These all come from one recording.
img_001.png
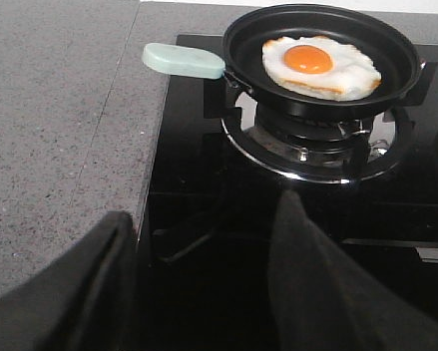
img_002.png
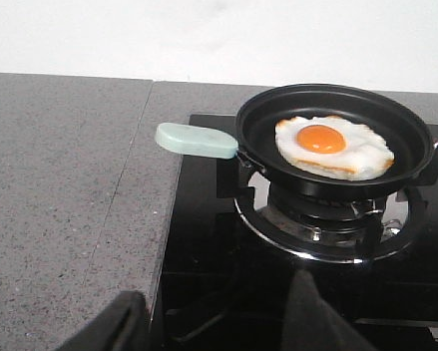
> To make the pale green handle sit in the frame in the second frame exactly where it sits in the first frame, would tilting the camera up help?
No
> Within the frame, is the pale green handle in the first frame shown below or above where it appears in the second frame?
Above
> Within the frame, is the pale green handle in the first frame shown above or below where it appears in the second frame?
Above
